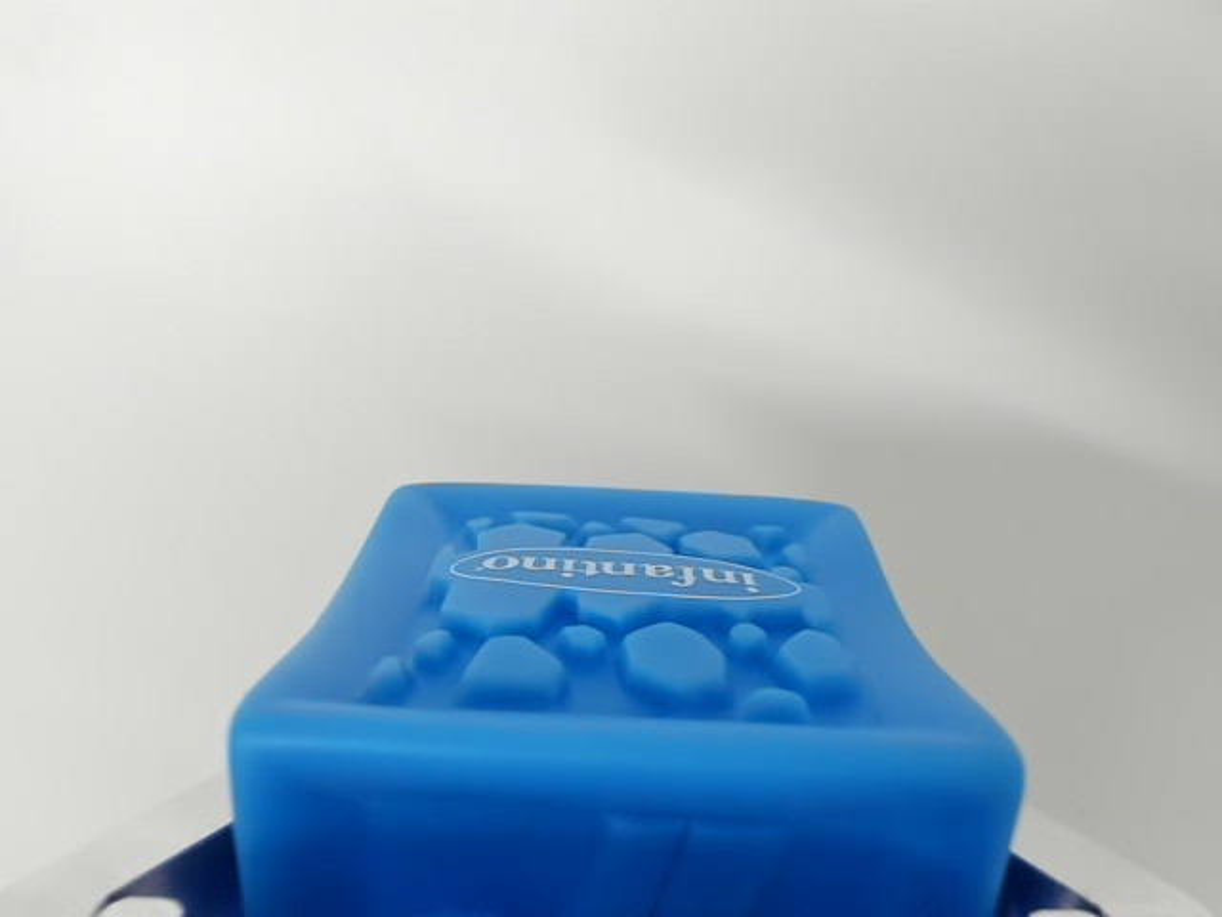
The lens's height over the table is 18.9 centimeters.
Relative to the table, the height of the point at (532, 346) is 0.0 centimeters.
